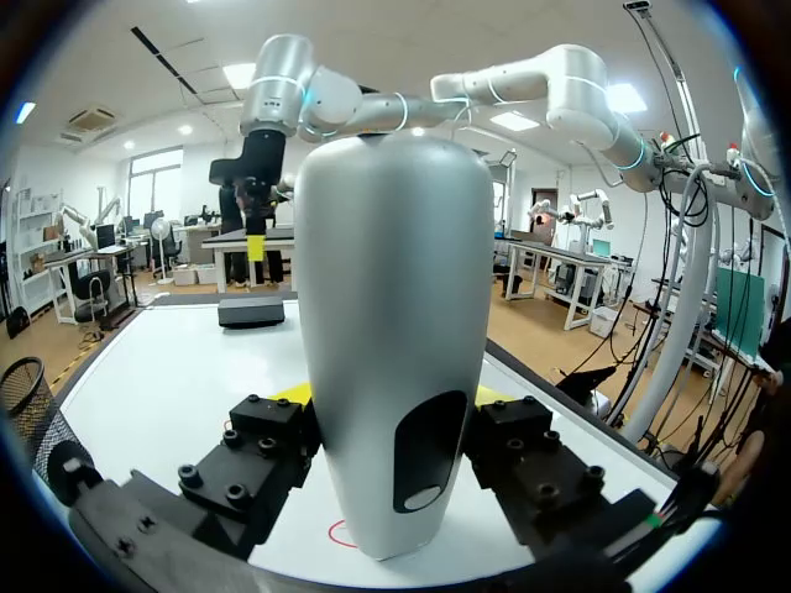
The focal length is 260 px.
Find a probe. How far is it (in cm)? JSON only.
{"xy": [393, 310], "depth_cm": 6.2}
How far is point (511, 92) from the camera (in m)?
0.37
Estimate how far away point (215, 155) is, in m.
3.71
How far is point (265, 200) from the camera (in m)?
0.30
